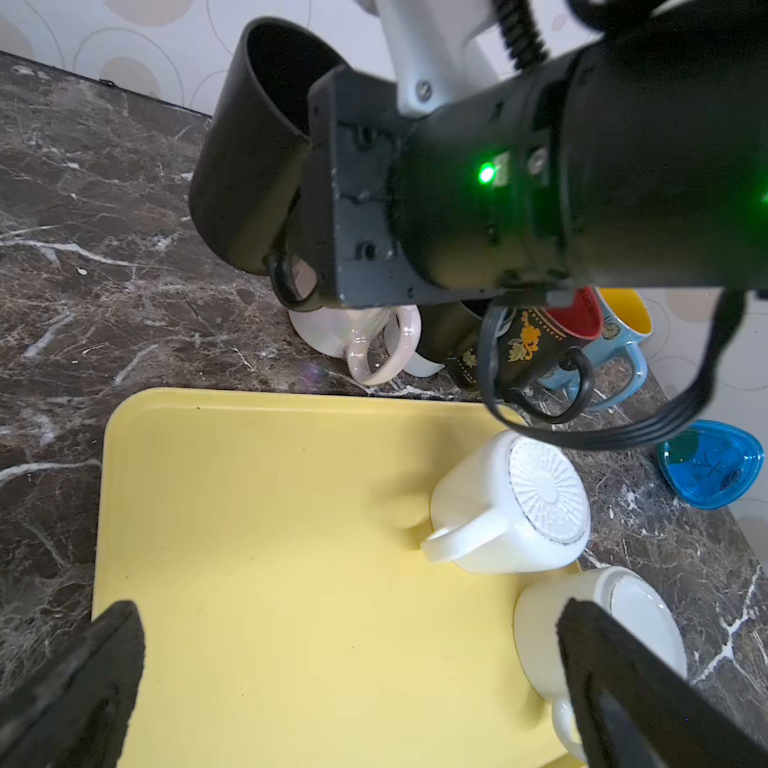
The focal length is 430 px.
Would a stick that only spans the distance from the camera to the tall matte black mug at 254,149 be long enough to touch the pearly white mug at 360,336 from the camera?
no
With y measured upward from the image's bottom edge, which of the tall matte black mug at 254,149 or the pearly white mug at 360,336 comes first when sorting by y ascending?
the pearly white mug
If a grayscale depth render shows close things white and distant things black, which would be whiter, the pearly white mug at 360,336 or the tall matte black mug at 254,149?
the tall matte black mug
